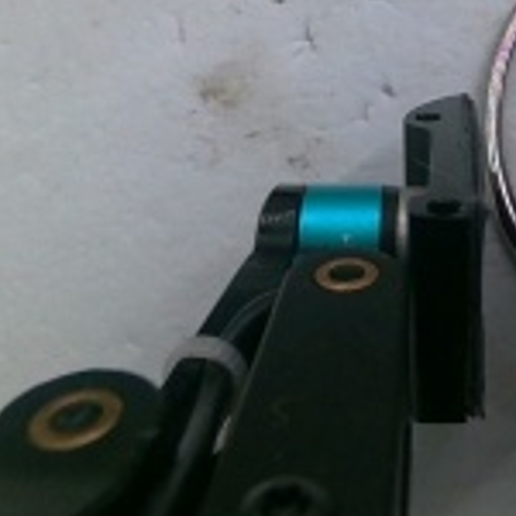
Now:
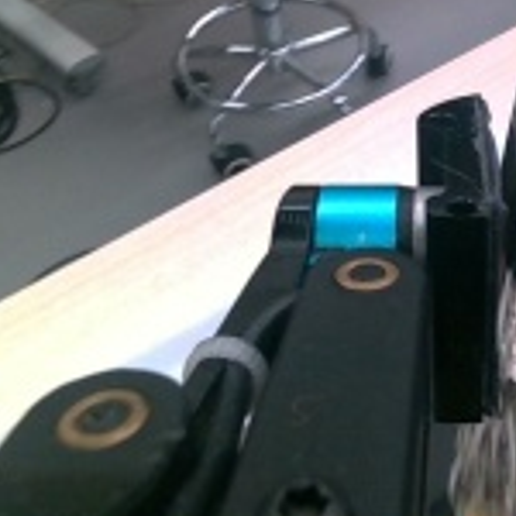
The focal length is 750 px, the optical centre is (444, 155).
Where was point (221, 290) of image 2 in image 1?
out of view
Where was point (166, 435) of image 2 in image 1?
on the gripper
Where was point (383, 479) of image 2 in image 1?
on the gripper
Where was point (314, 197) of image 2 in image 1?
on the gripper
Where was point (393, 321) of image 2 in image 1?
on the gripper
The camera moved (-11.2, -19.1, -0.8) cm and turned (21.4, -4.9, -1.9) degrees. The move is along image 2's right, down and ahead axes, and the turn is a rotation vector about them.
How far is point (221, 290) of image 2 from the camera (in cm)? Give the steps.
Same point in image 1: out of view, so can't triangulate
Estimated depth ≈ 31.4 cm
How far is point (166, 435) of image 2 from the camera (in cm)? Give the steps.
Same point in image 1: it moves with the camera, so can't triangulate
Estimated depth ≈ 5.5 cm
